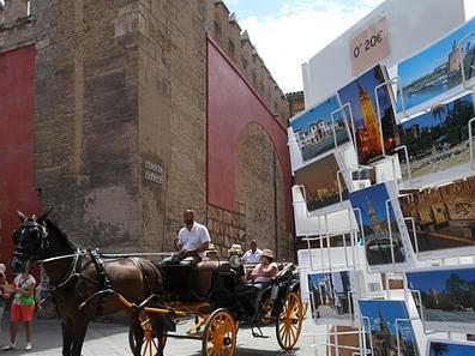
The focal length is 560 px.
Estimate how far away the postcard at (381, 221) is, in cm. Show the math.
Endpoints: (373, 184), (398, 271)
Physical span ≈ 34.2 cm
Span in pixels = √((398 − 373)² + (271 − 184)²) = 91 px
Depth = focal length × physical span / span in pixels = 560 × 34.2 / 91 = 210.5 cm
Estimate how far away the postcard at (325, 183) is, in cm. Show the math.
Endpoints: (296, 186), (343, 164)
Physical span ≈ 22.6 cm
Span in pixels = √((343 − 296)² + (186 − 164)²) = 52 px
Depth = focal length × physical span / span in pixels = 560 × 22.6 / 52 = 243.4 cm
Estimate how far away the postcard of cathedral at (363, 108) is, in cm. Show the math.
Endpoints: (360, 75), (385, 157)
Physical span ≈ 33.2 cm
Span in pixels = √((385 − 360)² + (157 − 75)²) = 86 px
Depth = focal length × physical span / span in pixels = 560 × 33.2 / 86 = 216.2 cm
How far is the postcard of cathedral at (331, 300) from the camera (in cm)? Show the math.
Endpoints: (333, 271), (333, 324)
Physical span ≈ 23.4 cm
Span in pixels = 324 − 271 = 53 px
Depth = focal length × physical span / span in pixels = 560 × 23.4 / 53 = 247.2 cm
